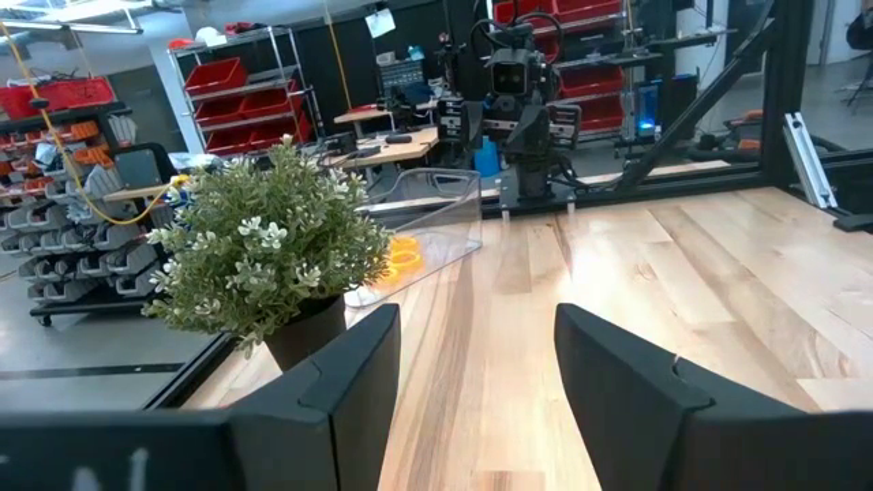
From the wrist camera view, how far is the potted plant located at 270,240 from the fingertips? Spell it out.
Twenty-four centimetres.

